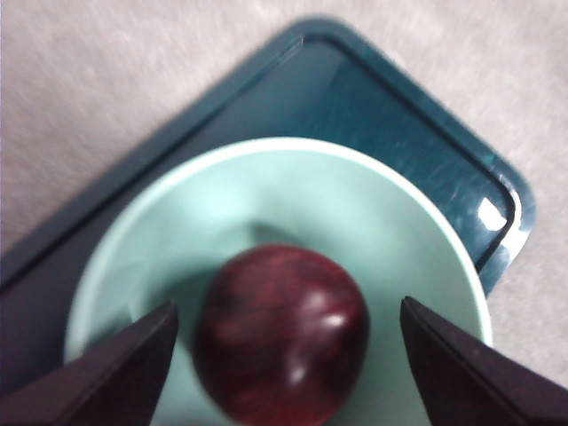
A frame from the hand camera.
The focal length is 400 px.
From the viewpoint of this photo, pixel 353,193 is 0.151 m away.
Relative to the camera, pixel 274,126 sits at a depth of 0.201 m.
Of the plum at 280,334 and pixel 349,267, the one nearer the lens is the plum at 280,334.
